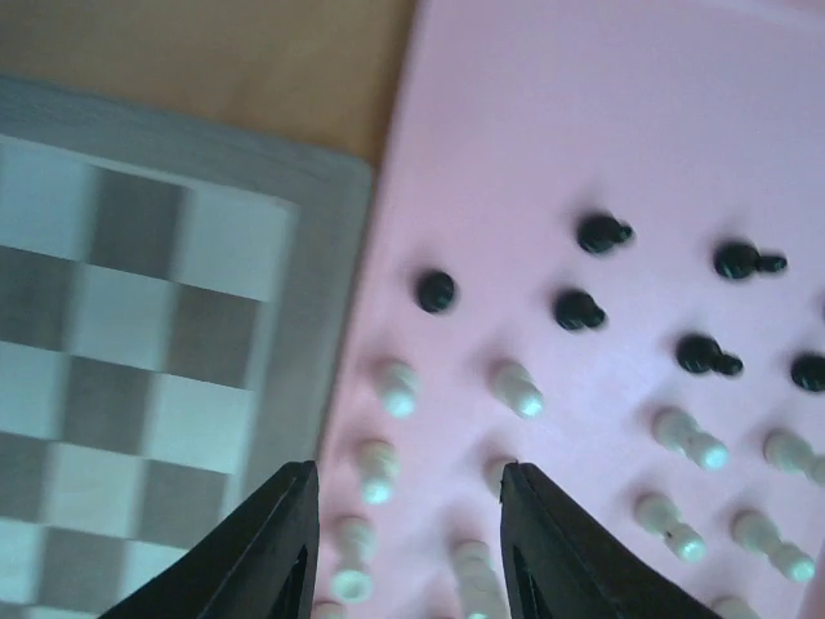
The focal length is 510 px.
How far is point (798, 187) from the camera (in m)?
0.188
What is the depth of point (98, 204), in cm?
15.7
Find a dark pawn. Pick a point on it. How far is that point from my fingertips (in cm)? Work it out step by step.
Where the fingertips would meet: pixel (411, 494), depth ≈ 9.5 cm
Dark pawn: pixel (700, 355), depth ≈ 19.0 cm
Ahead = object depth - fingertip depth = 19.0 - 9.5 = 9.5 cm
Right of the fingertips ≈ 11.0 cm
Down from the fingertips ≈ -1.8 cm
Total distance = √(ahead² + right² + down²) = √(9.5² + 11.0² + (-1.8)²) = 14.6 cm
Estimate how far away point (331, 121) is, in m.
0.181
